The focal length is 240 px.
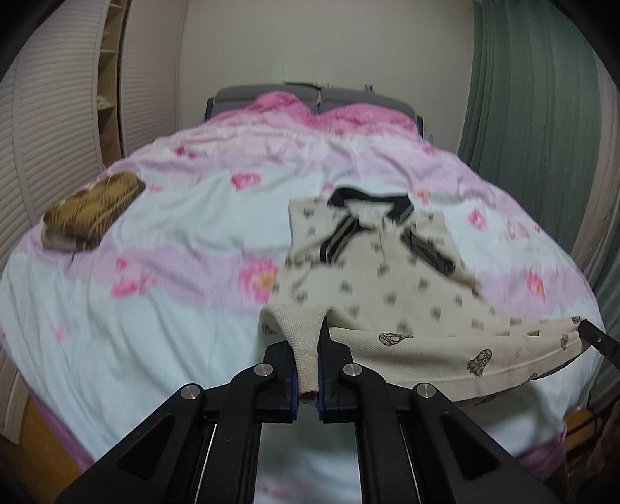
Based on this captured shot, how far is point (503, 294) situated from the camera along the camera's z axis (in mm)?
325

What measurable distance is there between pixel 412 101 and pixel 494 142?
2.877 feet

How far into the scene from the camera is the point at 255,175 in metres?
0.467

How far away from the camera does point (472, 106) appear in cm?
154.8

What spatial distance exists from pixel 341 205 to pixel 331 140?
12.93 inches

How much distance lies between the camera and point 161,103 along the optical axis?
4.698 feet

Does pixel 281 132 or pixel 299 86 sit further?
pixel 299 86

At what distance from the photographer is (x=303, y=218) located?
0.407 meters

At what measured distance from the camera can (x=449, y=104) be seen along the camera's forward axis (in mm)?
1702

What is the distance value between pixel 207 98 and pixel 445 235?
2.356m

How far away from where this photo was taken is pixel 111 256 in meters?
0.284

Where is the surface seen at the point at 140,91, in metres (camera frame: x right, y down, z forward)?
(-1.255, -1.298, 1.095)

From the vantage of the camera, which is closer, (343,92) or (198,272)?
(198,272)

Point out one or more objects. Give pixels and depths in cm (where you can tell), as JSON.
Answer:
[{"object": "bed", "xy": [174, 240], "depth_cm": 34.2}, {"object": "small cream polo shirt", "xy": [391, 279], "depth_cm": 32.9}, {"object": "folded brown striped garment", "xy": [91, 211]}]

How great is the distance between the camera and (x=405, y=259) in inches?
14.14

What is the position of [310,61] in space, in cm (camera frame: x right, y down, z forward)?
(3.0, -184.0, 157.9)

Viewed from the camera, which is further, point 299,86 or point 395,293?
point 299,86

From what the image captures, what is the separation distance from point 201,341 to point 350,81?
2.356 m
